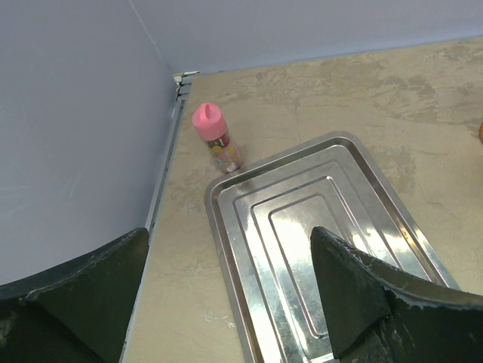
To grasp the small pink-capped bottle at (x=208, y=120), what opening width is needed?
Around 1.3 inches
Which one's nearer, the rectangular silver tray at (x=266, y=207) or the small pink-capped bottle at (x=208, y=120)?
The small pink-capped bottle
